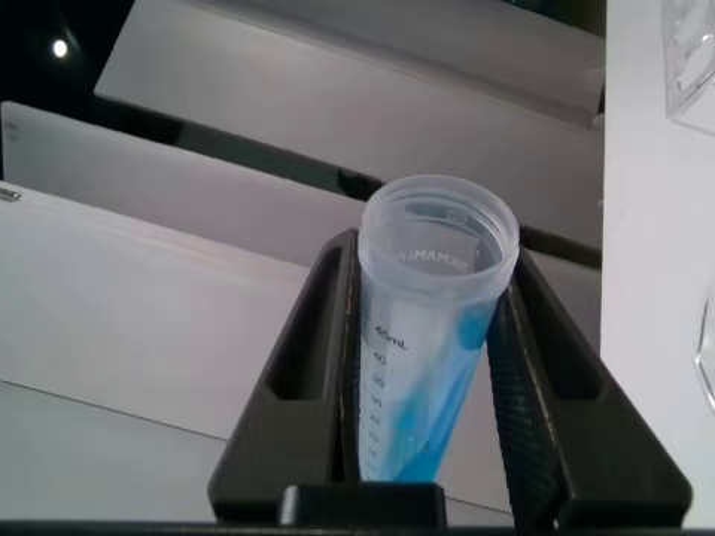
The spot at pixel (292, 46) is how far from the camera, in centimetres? 161.0
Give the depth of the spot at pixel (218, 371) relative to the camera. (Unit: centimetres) 102.3
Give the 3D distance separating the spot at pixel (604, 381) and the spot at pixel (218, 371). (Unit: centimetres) 102.0
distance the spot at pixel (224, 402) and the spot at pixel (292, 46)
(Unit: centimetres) 117.5
